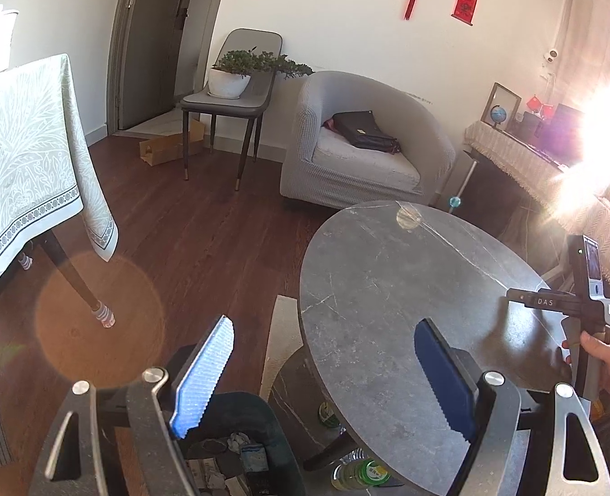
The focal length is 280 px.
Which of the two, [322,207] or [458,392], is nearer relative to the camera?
[458,392]

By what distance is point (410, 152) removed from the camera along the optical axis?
1225 mm

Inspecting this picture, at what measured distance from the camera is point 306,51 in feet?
4.284

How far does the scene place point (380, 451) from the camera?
15.4 cm

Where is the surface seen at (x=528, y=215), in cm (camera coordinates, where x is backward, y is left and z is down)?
(-132.7, -140.3, -20.8)

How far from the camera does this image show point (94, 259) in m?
0.831

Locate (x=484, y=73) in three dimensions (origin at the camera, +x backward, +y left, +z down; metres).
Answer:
(-1.205, -1.100, -1.095)

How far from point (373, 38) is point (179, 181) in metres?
1.345

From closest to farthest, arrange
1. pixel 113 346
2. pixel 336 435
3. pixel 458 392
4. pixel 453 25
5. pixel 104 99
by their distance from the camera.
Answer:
1. pixel 458 392
2. pixel 336 435
3. pixel 113 346
4. pixel 453 25
5. pixel 104 99

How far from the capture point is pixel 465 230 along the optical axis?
455 millimetres

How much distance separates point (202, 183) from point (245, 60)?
2.174 ft

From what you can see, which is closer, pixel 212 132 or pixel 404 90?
pixel 404 90

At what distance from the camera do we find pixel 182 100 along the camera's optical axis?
1103 millimetres

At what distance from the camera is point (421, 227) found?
0.417m

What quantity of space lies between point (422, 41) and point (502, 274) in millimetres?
1521

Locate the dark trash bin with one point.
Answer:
[279,480]

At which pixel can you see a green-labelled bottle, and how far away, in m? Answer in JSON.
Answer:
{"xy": [360, 473], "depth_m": 0.306}

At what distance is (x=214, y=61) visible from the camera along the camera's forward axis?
1.357m

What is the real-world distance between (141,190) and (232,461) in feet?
4.120
